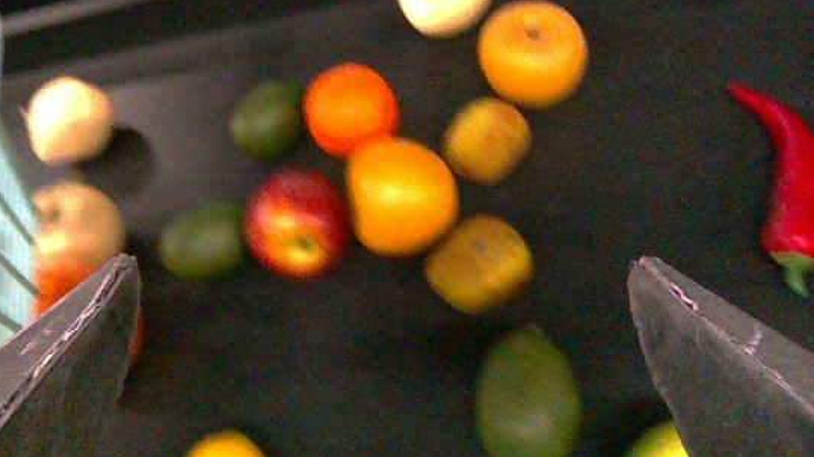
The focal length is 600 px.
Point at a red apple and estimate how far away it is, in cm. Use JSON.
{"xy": [298, 219], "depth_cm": 42.7}
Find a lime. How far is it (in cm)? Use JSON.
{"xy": [201, 246], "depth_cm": 46.0}
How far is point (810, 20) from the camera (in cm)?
49.4
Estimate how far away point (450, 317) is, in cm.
41.2
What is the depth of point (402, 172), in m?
0.42
